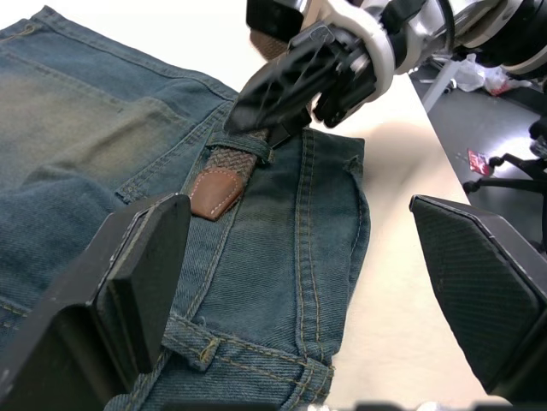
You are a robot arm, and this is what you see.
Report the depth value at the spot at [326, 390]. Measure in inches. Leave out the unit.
5.6
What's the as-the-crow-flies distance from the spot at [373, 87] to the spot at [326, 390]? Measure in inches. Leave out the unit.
7.2
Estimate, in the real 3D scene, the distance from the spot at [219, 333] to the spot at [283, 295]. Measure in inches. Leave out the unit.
1.6
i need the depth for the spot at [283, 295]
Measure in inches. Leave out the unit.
6.9
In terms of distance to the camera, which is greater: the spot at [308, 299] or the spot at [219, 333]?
spot at [308, 299]
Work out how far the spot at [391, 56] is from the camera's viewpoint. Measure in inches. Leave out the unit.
8.4
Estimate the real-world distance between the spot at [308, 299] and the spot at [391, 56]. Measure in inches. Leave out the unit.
6.3
